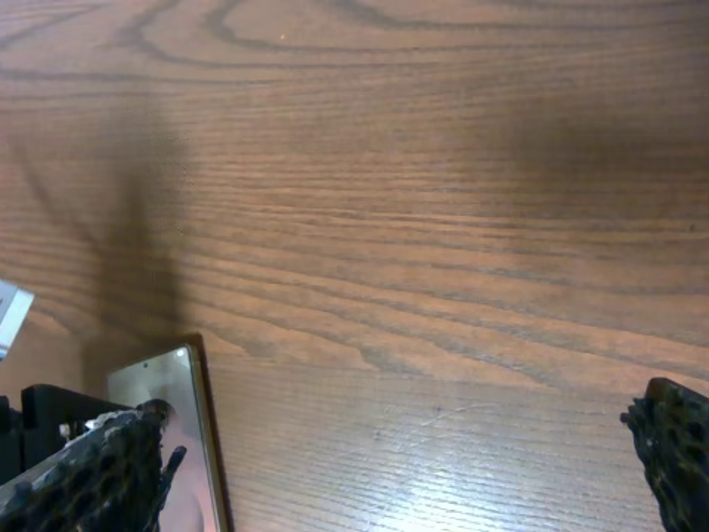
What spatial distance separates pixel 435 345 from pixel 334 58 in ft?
0.674

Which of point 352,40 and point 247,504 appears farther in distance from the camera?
point 352,40

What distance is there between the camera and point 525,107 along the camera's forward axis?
0.893 feet

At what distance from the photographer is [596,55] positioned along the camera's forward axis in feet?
0.860

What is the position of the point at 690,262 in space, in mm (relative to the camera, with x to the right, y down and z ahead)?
(166, -2, 227)

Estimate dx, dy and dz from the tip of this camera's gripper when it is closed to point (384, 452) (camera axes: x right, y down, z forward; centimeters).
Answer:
(1.2, 7.0, 17.2)

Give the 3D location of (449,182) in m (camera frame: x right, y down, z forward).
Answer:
(0.057, -0.049, 0.281)

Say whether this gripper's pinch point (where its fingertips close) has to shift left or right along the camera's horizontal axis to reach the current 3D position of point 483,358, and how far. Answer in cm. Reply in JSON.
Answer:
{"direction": "right", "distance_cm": 6.5}

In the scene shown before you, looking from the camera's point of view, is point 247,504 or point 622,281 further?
point 247,504

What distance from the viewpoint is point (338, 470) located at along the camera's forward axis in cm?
27.5

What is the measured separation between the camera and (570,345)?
24.1 centimetres

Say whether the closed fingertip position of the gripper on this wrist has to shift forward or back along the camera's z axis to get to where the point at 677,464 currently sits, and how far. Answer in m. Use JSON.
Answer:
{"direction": "back", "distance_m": 0.025}

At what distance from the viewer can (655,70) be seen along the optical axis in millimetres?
249

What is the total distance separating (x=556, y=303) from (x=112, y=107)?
37.4 cm

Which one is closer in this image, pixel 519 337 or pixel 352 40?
pixel 519 337

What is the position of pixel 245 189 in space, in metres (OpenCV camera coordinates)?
(-0.075, -0.053, 0.336)

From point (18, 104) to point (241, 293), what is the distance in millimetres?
314

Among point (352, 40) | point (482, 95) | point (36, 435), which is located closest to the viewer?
point (36, 435)

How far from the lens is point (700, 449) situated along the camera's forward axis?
0.070m

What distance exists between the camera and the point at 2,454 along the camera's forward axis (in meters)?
0.234

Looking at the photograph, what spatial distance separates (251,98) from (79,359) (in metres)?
0.232

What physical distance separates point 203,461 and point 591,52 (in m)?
0.334

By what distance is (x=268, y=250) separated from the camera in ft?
1.050

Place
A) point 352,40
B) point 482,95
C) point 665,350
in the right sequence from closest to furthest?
1. point 665,350
2. point 482,95
3. point 352,40

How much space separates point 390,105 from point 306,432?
209 millimetres

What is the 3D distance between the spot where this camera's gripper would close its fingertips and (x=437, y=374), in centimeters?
17.5

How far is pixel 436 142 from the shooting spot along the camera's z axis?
0.289m
